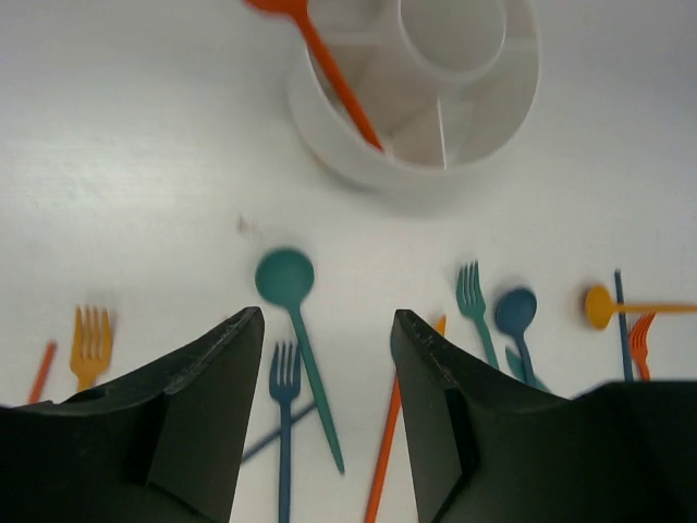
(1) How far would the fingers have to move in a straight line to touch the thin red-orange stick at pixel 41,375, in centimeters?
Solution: Measured at the fingertips, my distance to the thin red-orange stick at pixel 41,375 is 23.2 cm.
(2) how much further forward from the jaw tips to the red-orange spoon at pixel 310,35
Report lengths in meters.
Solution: The fingertips would draw even with the red-orange spoon at pixel 310,35 after a forward move of 0.143 m.
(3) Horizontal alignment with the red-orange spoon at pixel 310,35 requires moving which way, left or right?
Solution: To line up with the red-orange spoon at pixel 310,35, the gripper must shift left.
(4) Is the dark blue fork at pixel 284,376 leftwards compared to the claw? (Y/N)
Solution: Y
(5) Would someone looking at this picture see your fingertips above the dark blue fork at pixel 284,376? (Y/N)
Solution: Y.
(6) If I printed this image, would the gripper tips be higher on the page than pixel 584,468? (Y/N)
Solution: Y.
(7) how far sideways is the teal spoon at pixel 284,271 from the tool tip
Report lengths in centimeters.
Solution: The off-center distance of the teal spoon at pixel 284,271 from the gripper centerline is 3.8 cm left.
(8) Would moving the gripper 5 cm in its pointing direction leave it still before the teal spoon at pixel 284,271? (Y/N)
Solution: Y
